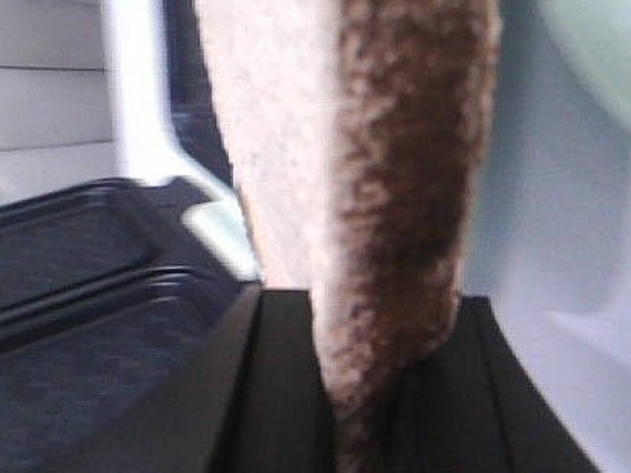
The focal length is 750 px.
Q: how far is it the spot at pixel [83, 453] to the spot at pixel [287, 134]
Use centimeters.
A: 5.4
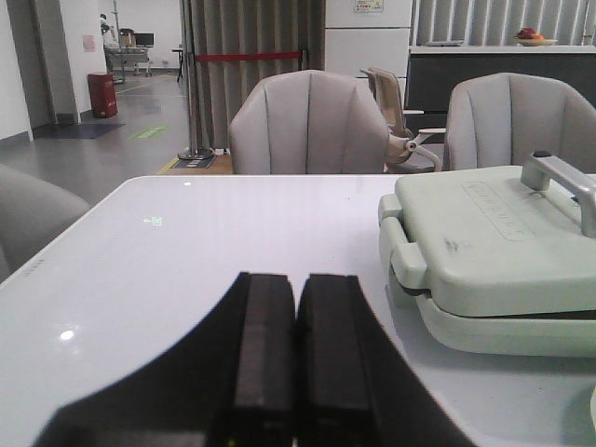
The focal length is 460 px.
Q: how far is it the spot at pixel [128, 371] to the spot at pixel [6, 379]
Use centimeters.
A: 9.7
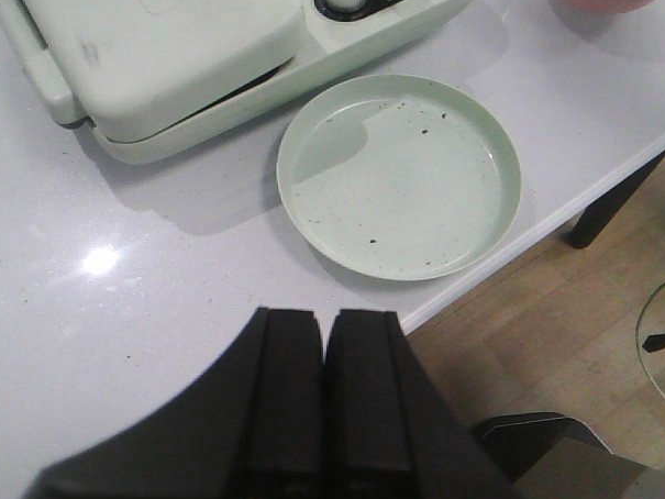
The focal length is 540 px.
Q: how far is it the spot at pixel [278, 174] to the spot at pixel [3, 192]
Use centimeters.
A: 21.1
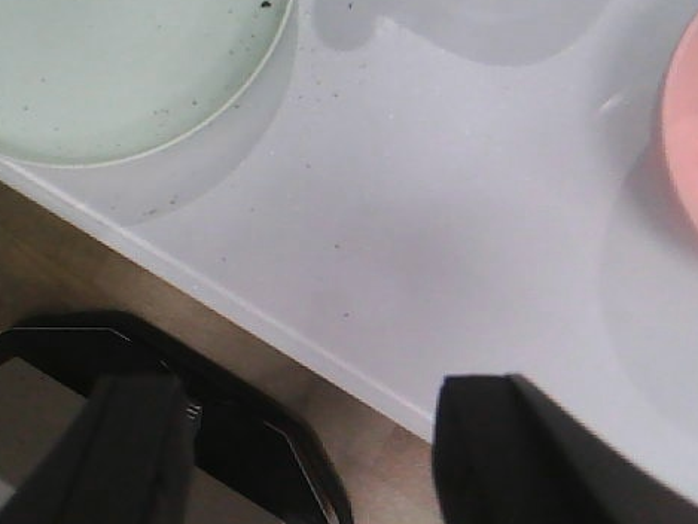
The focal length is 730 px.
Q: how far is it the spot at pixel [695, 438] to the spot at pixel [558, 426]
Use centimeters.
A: 23.9
